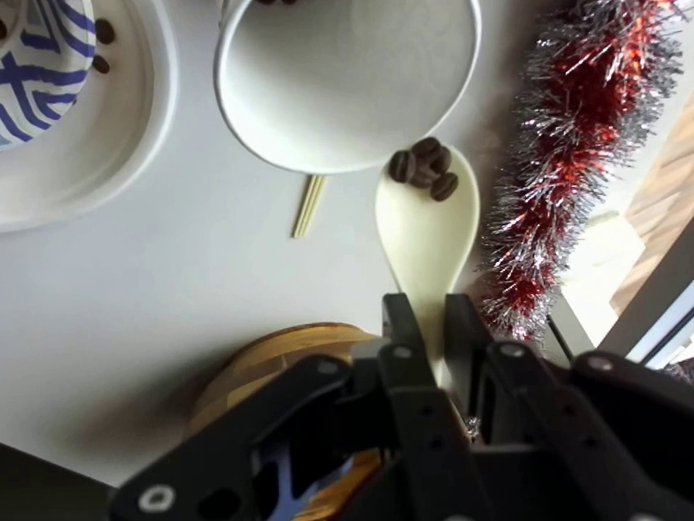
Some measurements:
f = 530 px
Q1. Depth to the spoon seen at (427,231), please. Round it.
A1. about 17 cm

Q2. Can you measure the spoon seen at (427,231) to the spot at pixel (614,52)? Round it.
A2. about 23 cm

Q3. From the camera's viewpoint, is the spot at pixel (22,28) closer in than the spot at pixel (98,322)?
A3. yep

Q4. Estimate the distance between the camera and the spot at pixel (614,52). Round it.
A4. about 32 cm

